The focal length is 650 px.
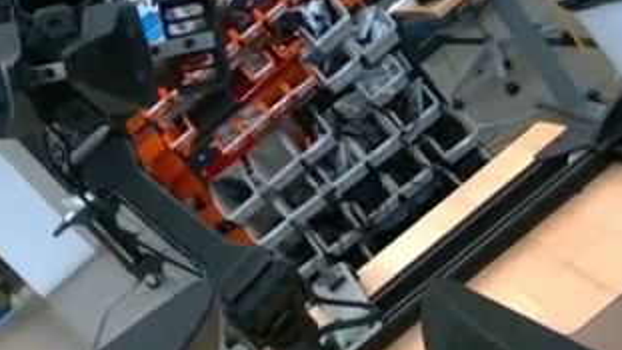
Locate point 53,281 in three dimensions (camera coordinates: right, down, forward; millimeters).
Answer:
(-1954, 802, 4710)

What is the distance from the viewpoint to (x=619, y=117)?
0.659 meters

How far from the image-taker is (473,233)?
70.5cm

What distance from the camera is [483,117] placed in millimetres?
3348

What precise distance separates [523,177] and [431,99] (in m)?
1.650

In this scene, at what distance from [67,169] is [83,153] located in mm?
25

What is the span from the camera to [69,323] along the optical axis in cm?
463.7

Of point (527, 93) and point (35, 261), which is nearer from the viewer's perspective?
point (527, 93)

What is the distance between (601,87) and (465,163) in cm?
78.8

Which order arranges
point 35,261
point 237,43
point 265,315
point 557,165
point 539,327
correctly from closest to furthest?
point 539,327 → point 265,315 → point 557,165 → point 237,43 → point 35,261

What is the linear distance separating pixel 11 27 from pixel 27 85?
34 mm

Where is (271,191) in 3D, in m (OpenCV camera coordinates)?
(-0.146, 0.058, 2.278)

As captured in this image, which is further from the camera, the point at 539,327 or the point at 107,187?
the point at 107,187

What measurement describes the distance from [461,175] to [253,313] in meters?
1.839

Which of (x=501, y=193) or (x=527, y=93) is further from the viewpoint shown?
(x=527, y=93)

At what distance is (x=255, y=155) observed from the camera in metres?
2.317

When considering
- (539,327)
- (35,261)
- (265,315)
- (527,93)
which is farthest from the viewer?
(35,261)

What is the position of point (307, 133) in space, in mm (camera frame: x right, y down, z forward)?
(-20, -148, 2323)

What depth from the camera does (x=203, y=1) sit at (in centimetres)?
38.0

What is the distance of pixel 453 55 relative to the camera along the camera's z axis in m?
3.793

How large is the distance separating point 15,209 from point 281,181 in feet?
10.206

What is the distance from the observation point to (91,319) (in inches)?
184.09

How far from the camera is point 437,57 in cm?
385.5
